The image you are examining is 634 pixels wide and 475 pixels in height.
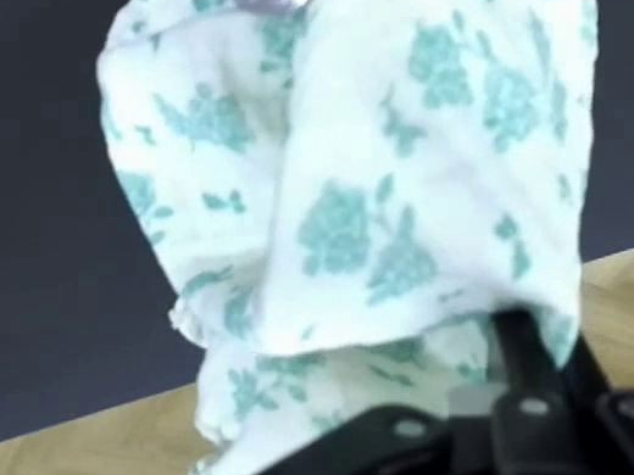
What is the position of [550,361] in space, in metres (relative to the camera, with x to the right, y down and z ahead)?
(0.038, 0.020, 0.143)

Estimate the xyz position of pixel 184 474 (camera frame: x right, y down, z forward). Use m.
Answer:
(-0.250, 0.452, 1.705)

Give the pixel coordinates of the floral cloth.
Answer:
(432, 96)

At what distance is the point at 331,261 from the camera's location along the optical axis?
0.151 meters

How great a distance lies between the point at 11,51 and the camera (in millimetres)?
388

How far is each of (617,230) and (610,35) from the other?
0.128 metres

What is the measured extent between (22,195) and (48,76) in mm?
64

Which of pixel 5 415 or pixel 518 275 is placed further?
pixel 5 415

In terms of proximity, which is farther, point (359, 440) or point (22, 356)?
point (22, 356)

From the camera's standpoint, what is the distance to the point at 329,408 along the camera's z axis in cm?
15.7

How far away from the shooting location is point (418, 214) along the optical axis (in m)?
0.151

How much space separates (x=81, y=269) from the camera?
0.463 m

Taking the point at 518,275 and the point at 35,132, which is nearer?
the point at 518,275

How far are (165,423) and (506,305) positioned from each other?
1.518 metres

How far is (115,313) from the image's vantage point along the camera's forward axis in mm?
484

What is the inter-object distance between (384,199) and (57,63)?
281 millimetres

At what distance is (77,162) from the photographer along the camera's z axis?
42.5 centimetres

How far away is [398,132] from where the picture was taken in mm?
150
